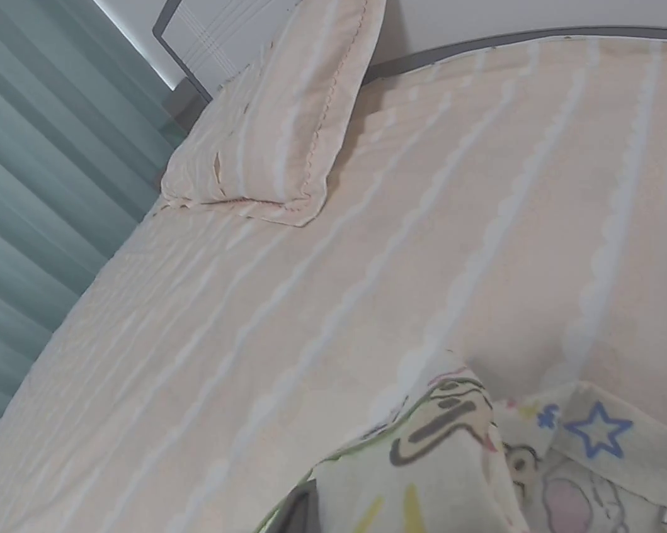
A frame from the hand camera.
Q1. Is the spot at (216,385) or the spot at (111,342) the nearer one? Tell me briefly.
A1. The spot at (216,385) is the nearer one.

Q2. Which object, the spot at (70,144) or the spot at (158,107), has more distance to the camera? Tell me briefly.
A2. Farther: the spot at (158,107)

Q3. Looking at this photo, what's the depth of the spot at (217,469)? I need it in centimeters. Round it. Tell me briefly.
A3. The depth is 20 cm.

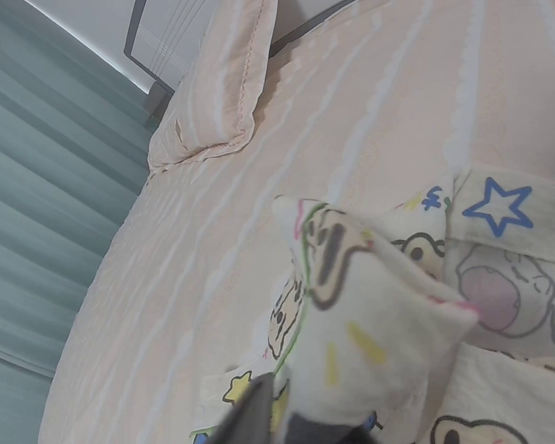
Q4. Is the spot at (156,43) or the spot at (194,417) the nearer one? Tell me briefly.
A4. The spot at (194,417) is the nearer one.

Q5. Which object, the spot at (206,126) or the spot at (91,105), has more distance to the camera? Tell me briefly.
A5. Farther: the spot at (91,105)

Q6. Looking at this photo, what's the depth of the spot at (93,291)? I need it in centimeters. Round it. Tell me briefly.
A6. The depth is 78 cm.

